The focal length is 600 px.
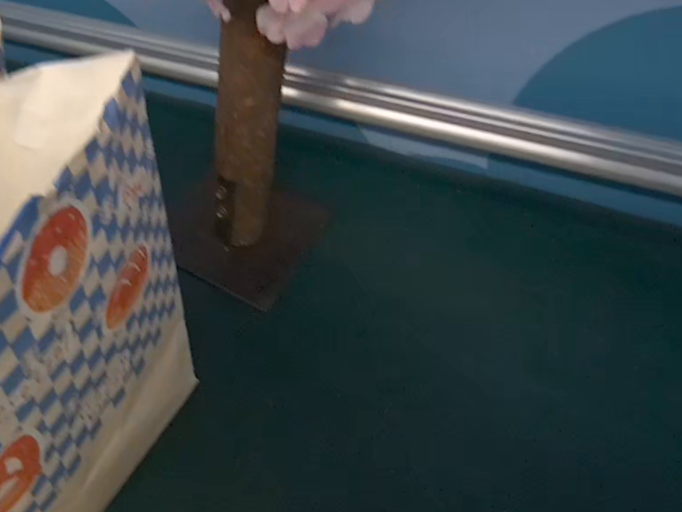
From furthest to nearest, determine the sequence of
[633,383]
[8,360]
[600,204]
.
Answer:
[600,204] > [633,383] > [8,360]

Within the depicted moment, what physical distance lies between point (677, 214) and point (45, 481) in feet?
2.032

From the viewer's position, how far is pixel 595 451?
0.523 metres

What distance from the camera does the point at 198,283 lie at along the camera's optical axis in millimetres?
566

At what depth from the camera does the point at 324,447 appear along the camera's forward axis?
481 millimetres

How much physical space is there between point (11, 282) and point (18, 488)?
4.86 inches

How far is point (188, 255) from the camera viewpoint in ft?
1.924

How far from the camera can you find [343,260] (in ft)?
2.023

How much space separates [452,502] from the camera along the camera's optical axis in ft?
1.548

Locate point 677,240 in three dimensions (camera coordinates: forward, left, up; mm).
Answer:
(694, -294, 10)

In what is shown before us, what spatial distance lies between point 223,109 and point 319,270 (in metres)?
0.183

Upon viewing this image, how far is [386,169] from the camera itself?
0.718 meters

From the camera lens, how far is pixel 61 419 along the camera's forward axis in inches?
11.37

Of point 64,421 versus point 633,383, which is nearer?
point 64,421

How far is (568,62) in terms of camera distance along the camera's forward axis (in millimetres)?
620

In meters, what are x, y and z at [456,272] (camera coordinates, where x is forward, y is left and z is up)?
(0.626, -0.096, -0.016)

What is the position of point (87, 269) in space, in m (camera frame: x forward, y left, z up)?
(0.268, 0.120, -0.005)

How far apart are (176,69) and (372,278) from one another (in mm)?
317

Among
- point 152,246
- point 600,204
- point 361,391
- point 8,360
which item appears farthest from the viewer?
point 600,204

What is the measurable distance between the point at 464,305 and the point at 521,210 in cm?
14.4

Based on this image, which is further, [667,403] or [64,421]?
[667,403]

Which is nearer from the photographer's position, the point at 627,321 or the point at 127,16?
the point at 627,321

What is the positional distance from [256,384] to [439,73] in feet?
1.100
